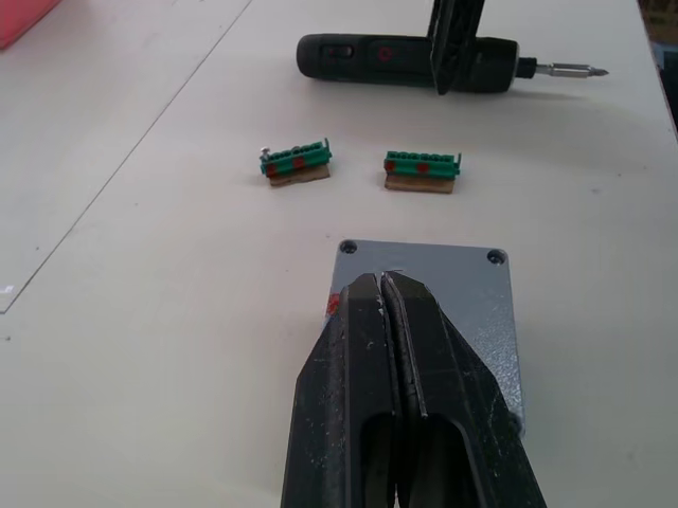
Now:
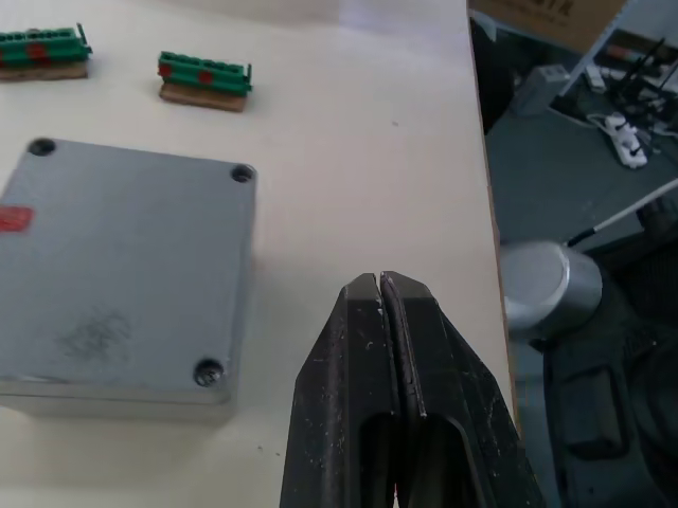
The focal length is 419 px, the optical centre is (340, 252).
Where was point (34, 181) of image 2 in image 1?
[349, 272]
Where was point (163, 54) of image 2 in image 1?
[389, 153]
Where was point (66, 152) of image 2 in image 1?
[364, 249]
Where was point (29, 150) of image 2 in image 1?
[342, 250]
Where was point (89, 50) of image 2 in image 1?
[330, 155]
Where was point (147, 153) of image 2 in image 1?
[421, 246]
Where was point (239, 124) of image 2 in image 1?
[452, 204]
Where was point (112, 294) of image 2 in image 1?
hidden
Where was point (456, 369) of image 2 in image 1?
on the gripper
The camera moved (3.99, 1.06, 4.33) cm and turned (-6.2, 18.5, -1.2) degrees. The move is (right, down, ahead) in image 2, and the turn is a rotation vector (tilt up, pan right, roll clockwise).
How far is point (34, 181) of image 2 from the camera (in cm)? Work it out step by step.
In image 1: (349, 272)
Lens distortion: small
Without the rotation = (349, 272) rotated by (6.2, -18.5, 1.2) degrees = (210, 225)
Disparity in x = 210 - 34 = 176 px
Pixels from centre = 210 - 340 = -130 px
Depth = (focal length * move right - pixels from centre * move ahead) / disparity = (419 * 3.99 - (-130) * 4.33) / 176 = (1671.81 - (-562.9)) / 176 = 2234.71 / 176 = 12.7 cm
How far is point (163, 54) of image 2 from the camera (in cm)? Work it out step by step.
In image 1: (389, 153)
Lens distortion: small
Without the rotation = (389, 153) rotated by (6.2, -18.5, 1.2) degrees = (254, 101)
Disparity in x = 254 - 163 = 91 px
Pixels from centre = 254 - 340 = -86 px
Depth = (focal length * move right - pixels from centre * move ahead) / disparity = (419 * 3.99 - (-86) * 4.33) / 91 = (1671.81 - (-372.38)) / 91 = 2044.19 / 91 = 22.5 cm
